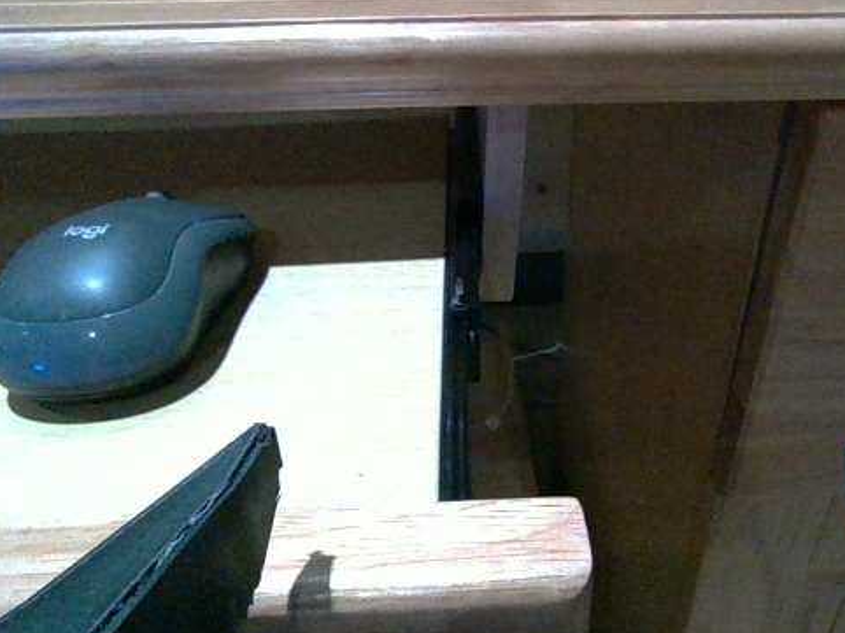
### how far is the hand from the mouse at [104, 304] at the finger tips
127 millimetres

